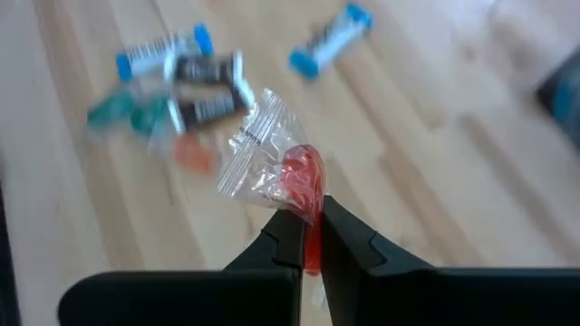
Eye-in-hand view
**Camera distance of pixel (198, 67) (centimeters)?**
28.0 cm

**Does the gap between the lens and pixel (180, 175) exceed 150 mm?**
Yes

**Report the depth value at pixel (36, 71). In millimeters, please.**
295 mm

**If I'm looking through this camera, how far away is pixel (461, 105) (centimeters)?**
26.7 cm

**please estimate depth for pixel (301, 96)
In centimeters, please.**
27.6 cm

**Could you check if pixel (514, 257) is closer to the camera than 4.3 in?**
No

